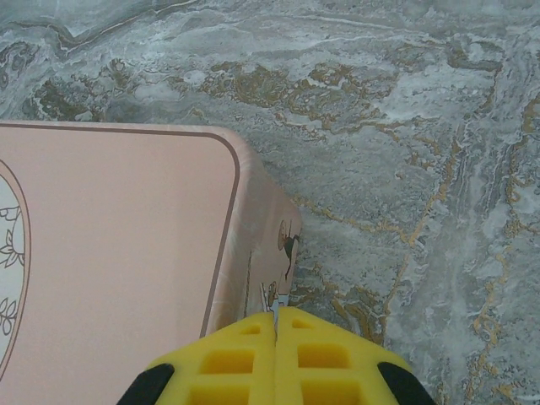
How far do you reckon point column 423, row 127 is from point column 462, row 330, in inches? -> About 3.8 inches.
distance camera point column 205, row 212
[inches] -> About 4.0 inches.
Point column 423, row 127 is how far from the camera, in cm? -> About 16.8 centimeters.
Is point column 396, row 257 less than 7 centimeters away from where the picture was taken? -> Nope.
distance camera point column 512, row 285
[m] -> About 0.139 meters.
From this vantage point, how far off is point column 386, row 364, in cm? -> About 6.3 centimeters.
